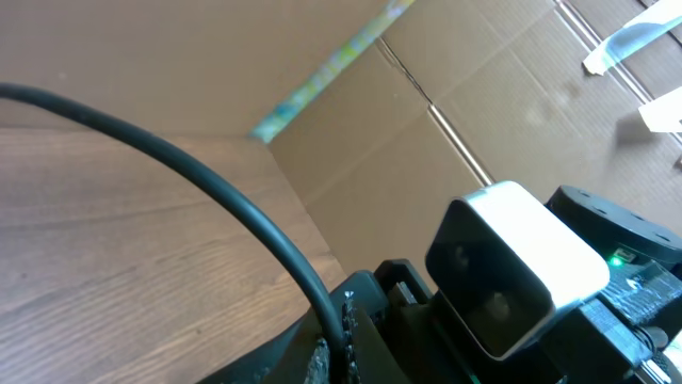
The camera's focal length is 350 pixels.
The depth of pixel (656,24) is 60.2 cm.
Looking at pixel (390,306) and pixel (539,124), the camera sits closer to pixel (390,306).
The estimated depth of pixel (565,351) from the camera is 9.5 cm.
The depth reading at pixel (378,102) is 85.1 cm.
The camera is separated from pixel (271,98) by 85.6 cm.
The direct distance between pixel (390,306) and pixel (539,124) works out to 70.4 cm.
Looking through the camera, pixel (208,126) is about 79.8 cm away.
